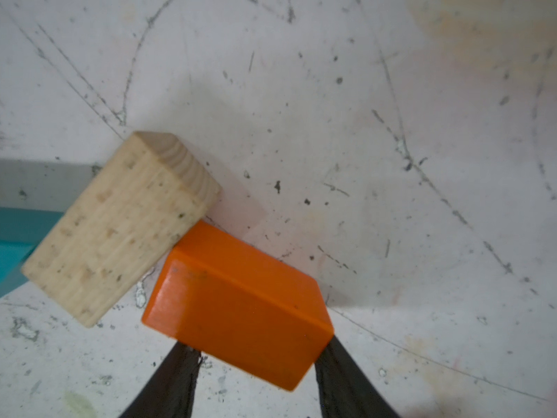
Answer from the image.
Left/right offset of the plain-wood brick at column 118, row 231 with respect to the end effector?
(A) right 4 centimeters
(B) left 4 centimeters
B
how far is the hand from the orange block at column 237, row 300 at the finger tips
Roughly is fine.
3 centimeters
